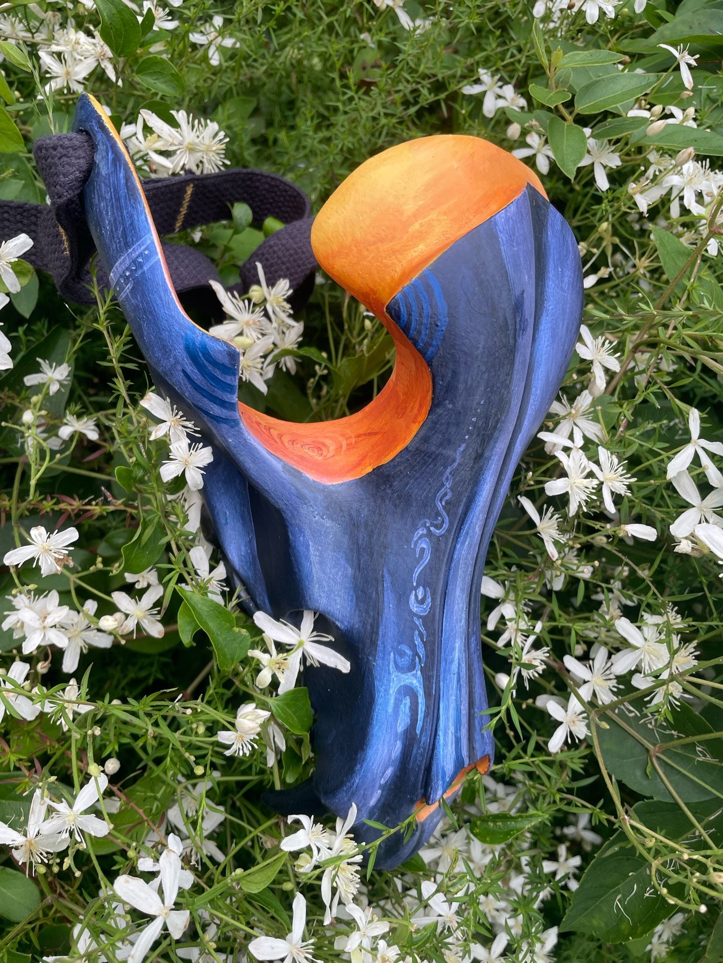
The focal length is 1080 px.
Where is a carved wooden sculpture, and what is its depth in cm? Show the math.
Position in the image: (387, 459)
Edge pixels: (370, 164), (393, 864)
Apparent span = sqrt((393 - 370)^2 + (864 - 164)^2) = 700 px
True span: about 19.3 cm
Depth = focal length * true span / apparent span = 1080 * 19.3 / 700 = 29.8 cm
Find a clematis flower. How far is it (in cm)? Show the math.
Position in the image: (301, 645)
Edge pixels: (254, 614), (347, 671)
Apparent span = sqrt((347 - 254)^2 + (671 - 614)^2) = 109 px
True span: about 3.0 cm
Depth = focal length * true span / apparent span = 1080 * 3.0 / 109 = 29.7 cm
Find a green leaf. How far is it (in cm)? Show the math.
Position in the image: (616, 897)
Edge pixels: (584, 931), (649, 863)
Apparent span = sqrt((649 - 584)^2 + (931 - 863)^2) = 94 px
True span: about 3.1 cm
Depth = focal length * true span / apparent span = 1080 * 3.1 / 94 = 35.6 cm
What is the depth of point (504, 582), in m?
0.36
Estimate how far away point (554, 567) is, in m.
0.35
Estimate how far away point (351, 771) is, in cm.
29.7
